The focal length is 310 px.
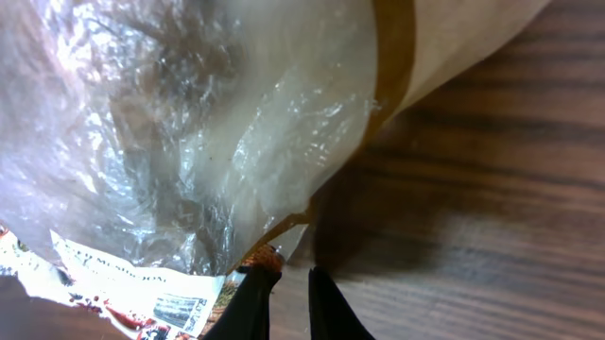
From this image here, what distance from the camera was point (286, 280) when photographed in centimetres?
10.7

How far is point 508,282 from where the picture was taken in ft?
0.259

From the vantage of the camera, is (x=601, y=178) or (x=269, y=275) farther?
(x=269, y=275)

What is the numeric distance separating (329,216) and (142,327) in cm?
9.7

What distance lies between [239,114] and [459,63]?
0.171 ft

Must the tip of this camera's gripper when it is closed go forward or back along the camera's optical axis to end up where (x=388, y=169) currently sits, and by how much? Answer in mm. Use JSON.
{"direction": "back", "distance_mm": 17}

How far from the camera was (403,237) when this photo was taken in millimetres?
84

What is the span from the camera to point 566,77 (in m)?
0.057

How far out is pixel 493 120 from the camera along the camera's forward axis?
0.065 m

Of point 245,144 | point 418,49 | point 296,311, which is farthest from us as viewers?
point 296,311

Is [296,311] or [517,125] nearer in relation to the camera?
[517,125]

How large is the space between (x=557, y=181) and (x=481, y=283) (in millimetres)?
33

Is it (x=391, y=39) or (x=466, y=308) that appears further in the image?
(x=466, y=308)

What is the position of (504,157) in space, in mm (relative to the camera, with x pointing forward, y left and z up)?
(67, -45, 2)

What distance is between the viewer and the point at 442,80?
6.4 centimetres

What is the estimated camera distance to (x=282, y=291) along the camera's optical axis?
4.37 inches

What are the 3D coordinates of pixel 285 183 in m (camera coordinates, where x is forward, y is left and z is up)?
(0.084, 0.004, -0.004)

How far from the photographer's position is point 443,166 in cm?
7.2

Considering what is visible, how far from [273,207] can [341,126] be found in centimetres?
2.9

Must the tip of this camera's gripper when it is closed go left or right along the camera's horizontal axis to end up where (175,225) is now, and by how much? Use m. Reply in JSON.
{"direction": "left", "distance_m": 0.037}

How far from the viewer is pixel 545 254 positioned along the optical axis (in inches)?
2.86

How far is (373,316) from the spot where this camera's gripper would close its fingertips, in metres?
0.029

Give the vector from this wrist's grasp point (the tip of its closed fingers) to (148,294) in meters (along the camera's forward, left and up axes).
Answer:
(0.010, 0.052, -0.009)

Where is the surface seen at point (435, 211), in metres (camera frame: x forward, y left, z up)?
(0.078, -0.035, -0.011)

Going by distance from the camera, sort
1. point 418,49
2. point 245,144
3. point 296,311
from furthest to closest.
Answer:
point 296,311, point 245,144, point 418,49
